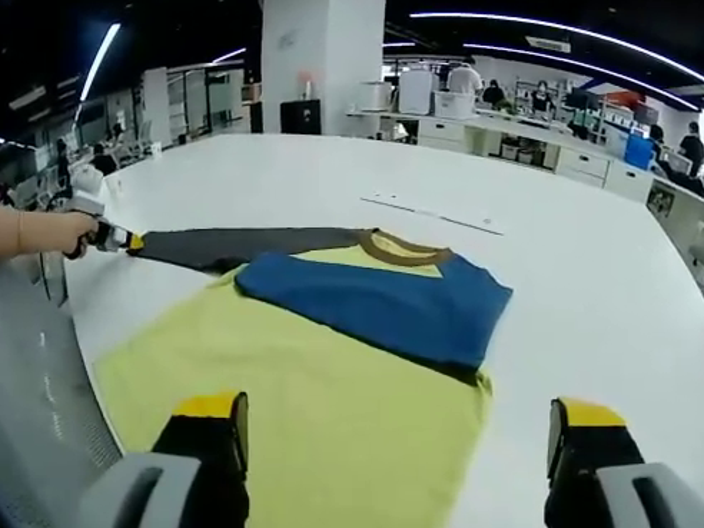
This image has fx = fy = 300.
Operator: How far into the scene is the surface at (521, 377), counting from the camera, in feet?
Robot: The camera is separated from the surface at (521, 377) by 0.8 ft.
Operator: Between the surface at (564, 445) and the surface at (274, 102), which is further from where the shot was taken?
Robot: Comparing the surface at (564, 445) and the surface at (274, 102), the more distant object is the surface at (274, 102).
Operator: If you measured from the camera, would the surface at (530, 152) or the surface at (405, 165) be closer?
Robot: Weighing the surface at (530, 152) against the surface at (405, 165) for camera distance, the nearer is the surface at (405, 165).
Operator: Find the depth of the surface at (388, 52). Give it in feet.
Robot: From the look of it, the surface at (388, 52) is 18.5 ft from the camera.
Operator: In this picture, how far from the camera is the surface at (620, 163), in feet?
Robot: The camera sees the surface at (620, 163) at a depth of 4.7 ft.
